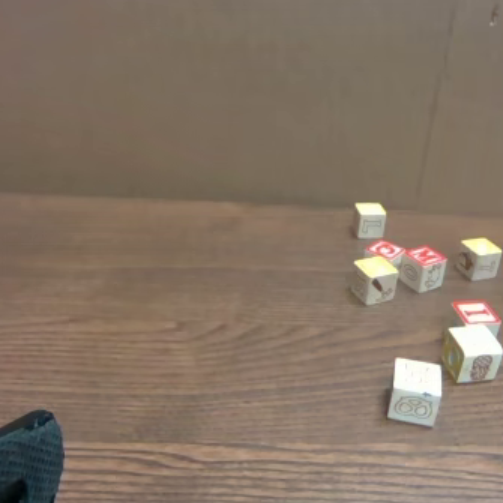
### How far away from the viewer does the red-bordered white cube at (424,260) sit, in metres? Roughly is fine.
I'd estimate 0.45 m.

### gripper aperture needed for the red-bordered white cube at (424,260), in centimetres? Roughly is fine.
It measures about 4 cm.

